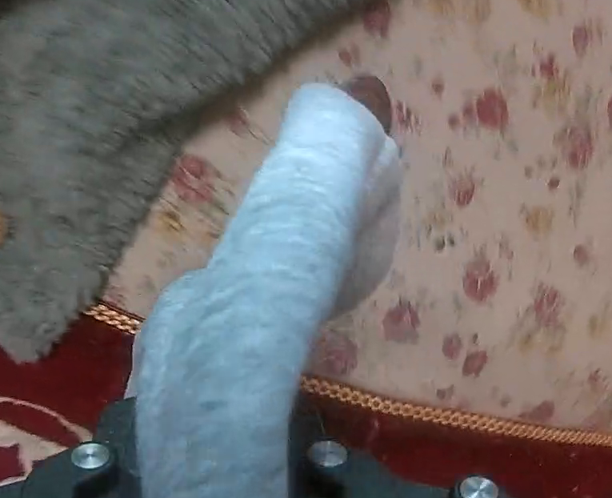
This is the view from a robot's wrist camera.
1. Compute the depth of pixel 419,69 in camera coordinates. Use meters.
0.284 meters, roughly.
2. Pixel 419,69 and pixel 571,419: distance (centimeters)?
Just about 30.5 centimeters.
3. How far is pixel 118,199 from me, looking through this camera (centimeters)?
Roughly 26.1 centimeters.
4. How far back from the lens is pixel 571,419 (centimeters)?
35.6 centimeters or so.
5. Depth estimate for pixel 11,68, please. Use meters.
The depth is 0.238 meters.
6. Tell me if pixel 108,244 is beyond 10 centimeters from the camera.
yes
